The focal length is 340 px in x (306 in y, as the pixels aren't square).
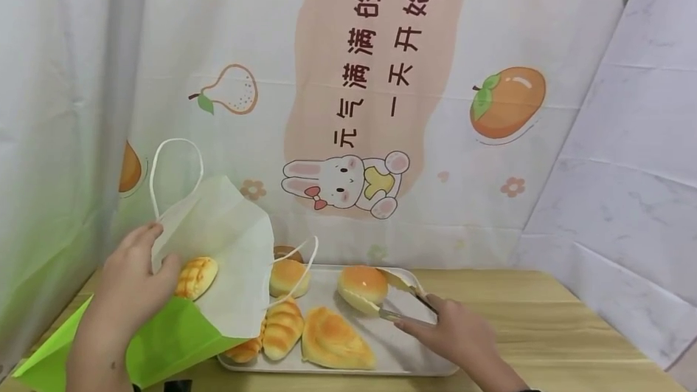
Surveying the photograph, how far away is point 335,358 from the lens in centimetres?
53.0

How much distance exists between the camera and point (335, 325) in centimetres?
55.5

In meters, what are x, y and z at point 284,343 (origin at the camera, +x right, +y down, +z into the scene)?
(-0.100, 0.252, 0.536)

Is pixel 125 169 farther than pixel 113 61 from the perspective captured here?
Yes

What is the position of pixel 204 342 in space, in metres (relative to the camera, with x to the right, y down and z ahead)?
(-0.155, 0.175, 0.362)

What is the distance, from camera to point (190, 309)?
35.4 cm

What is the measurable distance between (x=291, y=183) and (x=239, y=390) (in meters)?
0.380

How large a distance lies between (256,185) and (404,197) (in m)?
0.298

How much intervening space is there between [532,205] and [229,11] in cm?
72.3

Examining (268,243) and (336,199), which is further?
(336,199)

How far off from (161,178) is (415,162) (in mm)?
513

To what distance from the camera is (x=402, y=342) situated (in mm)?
602

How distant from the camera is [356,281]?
652 mm

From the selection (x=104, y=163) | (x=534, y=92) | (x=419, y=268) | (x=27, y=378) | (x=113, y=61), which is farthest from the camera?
(x=419, y=268)

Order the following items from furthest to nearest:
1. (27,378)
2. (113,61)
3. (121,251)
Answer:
(113,61) → (27,378) → (121,251)

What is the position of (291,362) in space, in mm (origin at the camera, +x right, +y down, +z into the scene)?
(-88, 281, 531)

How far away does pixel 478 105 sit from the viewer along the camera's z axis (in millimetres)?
664

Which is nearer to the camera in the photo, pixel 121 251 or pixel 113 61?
pixel 121 251

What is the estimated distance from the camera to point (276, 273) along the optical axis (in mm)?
662

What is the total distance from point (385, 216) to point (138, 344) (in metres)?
0.495

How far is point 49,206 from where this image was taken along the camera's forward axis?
41.7 centimetres

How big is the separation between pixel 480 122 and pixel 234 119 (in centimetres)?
46.0

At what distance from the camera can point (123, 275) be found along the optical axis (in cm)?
28.9
